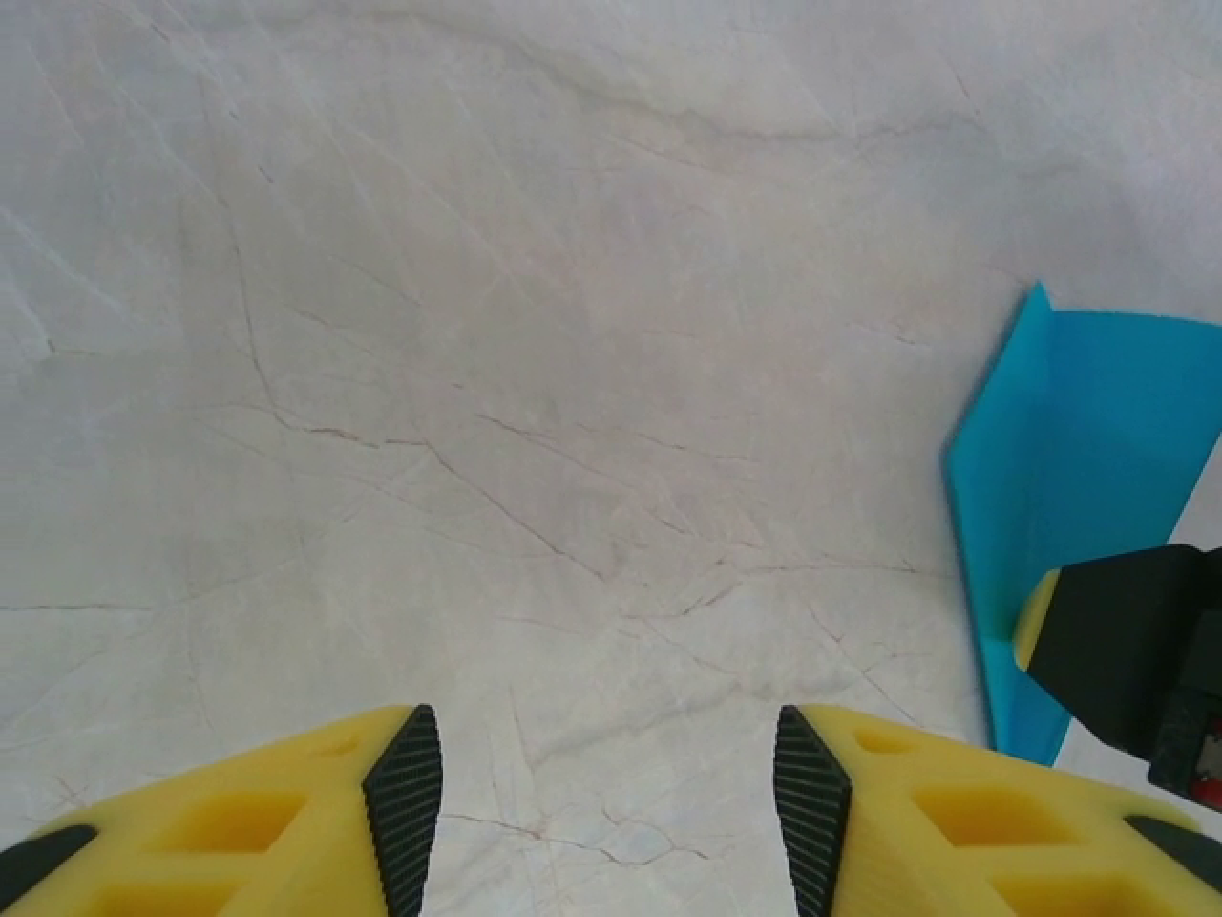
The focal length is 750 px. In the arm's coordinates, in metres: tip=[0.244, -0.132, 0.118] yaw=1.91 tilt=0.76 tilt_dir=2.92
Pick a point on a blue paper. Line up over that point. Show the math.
Blue paper: at (1079, 449)
Spot straight below the gripper: (417, 670)
Gap right in the picture ≈ 0.240 m
Gap up in the picture ≈ 0.067 m
Picture right, in the arm's axes = (cos(yaw), sin(yaw)) = (cos(1.91), sin(1.91)) = (-0.333, 0.943)
Picture up, in the arm's axes = (-sin(yaw), cos(yaw)) = (-0.943, -0.333)
Move = gap right · picture right + gap up · picture up = 0.240 · (-0.333, 0.943) + 0.067 · (-0.943, -0.333) = (-0.143, 0.204) m
New position = tip + move = (0.244, -0.132) + (-0.143, 0.204) = (0.101, 0.072) m
Distance to move = √((-0.143)² + 0.204²) = 0.249 m
Already lined up (within 0.02 m)? 0.249 ≥ 0.02, so no
